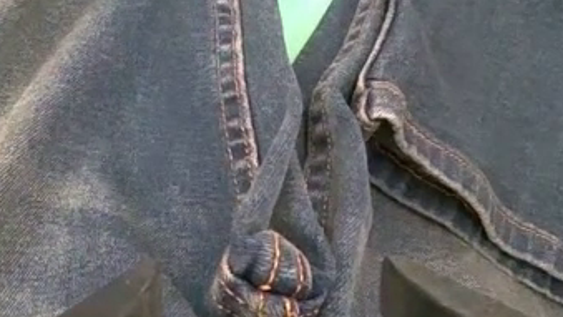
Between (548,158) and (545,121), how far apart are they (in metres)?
0.017

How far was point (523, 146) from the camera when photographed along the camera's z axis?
10.13 inches

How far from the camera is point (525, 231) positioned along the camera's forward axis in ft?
0.806

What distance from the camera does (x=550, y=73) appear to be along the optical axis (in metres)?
0.272

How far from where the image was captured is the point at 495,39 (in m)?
0.268

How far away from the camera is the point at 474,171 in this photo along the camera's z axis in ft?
0.764

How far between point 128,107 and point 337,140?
7.5cm

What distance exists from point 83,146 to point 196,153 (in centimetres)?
3.8

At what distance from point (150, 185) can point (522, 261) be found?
166 millimetres

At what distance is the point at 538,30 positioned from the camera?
0.907ft

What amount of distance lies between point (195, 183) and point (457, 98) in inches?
5.12

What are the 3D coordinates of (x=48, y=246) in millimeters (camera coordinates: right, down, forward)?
(-72, 27, 156)

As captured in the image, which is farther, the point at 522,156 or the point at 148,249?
the point at 522,156

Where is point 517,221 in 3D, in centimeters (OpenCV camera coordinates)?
(10.2, 2.8, 24.6)

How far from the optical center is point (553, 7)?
0.282 m

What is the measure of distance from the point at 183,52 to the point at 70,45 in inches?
1.60

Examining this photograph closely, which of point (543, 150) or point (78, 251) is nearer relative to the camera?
point (78, 251)

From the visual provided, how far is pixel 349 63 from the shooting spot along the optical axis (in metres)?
0.218

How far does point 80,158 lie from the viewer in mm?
173

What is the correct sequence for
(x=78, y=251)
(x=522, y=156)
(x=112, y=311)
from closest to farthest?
(x=112, y=311), (x=78, y=251), (x=522, y=156)

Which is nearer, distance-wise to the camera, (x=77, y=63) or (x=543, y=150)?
(x=77, y=63)

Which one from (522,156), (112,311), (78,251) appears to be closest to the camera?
(112,311)

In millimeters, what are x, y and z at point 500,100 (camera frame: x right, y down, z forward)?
(98, -26, 259)
